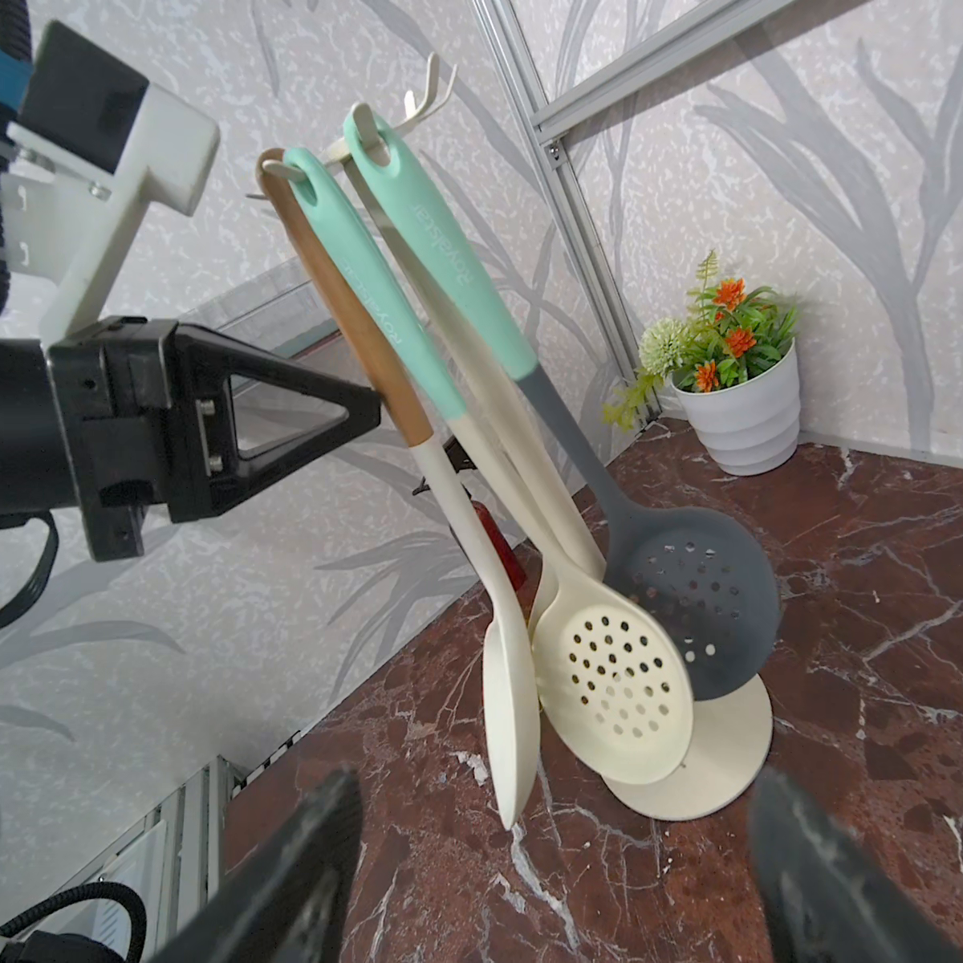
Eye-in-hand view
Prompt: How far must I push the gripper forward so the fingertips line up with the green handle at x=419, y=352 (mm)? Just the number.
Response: 162

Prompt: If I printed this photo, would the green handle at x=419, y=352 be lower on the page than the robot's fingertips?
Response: no

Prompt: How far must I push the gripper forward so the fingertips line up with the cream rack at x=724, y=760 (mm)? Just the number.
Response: 196

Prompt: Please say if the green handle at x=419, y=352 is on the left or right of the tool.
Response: left

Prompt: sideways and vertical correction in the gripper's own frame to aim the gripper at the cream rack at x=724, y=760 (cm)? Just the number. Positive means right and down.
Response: [11.8, 24.0]

